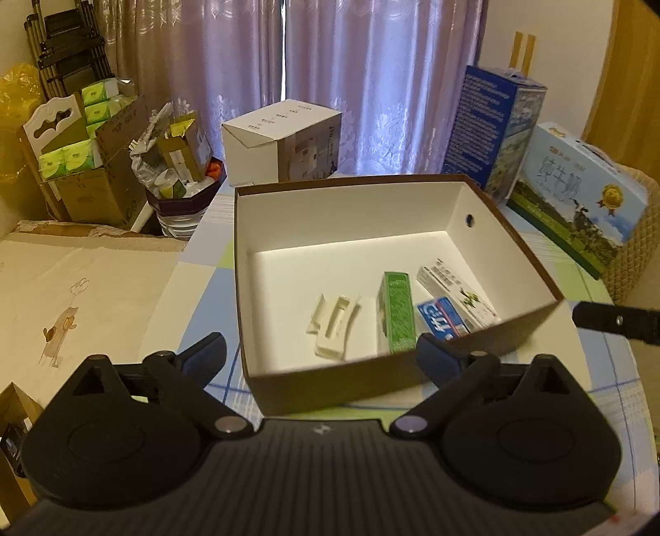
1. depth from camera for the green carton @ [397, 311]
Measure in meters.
The depth is 0.322 meters.
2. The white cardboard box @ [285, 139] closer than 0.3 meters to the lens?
No
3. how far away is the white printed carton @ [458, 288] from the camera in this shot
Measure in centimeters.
The depth is 38.5 centimeters.
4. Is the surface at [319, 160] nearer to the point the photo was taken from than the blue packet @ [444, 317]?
No
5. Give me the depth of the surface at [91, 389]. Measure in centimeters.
Looks like 6.7 centimeters.
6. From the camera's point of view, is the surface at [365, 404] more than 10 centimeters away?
Yes
